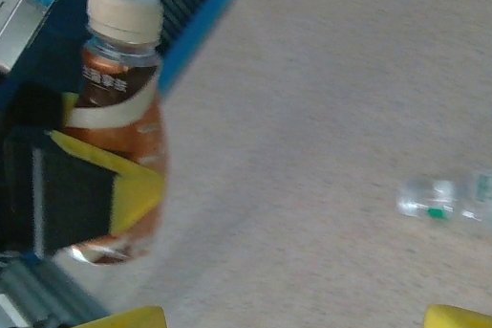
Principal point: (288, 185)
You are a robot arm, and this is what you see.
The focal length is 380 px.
Identify the brown-labelled bottle and give its position relative to the camera as x, y, z in inches, using the axes x forward, y left, z up.
Answer:
(7.7, 3.6, 1.5)
